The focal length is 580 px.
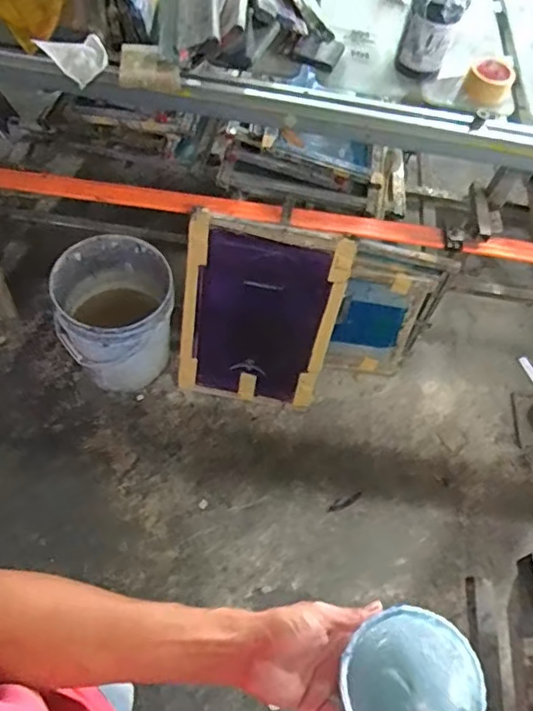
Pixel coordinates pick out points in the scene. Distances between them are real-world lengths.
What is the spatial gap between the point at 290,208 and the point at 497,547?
1041 millimetres

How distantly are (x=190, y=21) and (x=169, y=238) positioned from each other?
0.625m

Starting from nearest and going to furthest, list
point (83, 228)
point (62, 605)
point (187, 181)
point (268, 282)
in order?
point (62, 605), point (268, 282), point (83, 228), point (187, 181)

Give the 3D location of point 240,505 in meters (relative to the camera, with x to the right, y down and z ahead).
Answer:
(-0.067, 0.388, 1.505)

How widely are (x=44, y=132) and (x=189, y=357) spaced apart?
2.469ft

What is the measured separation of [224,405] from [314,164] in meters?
0.731

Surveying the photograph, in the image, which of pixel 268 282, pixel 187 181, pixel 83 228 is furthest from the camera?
pixel 187 181

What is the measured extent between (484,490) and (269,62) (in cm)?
122.2

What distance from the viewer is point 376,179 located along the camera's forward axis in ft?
5.327

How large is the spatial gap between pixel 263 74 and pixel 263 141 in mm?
466

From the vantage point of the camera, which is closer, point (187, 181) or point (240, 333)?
point (240, 333)

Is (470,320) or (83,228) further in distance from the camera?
(470,320)

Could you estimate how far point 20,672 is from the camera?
447 mm

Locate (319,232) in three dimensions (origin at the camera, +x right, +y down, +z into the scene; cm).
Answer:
(12.1, -28.0, 132.1)

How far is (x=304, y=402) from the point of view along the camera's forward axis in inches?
64.34

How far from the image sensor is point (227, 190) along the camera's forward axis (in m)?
1.669

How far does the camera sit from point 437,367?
1790 millimetres

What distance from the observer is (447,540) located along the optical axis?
1.532 meters

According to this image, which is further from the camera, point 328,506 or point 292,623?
point 328,506

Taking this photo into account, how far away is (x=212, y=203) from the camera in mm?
1291

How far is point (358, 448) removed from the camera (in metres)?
1.620

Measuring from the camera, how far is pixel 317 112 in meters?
1.066

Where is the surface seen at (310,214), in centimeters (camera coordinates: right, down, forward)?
(10.1, -32.4, 133.5)
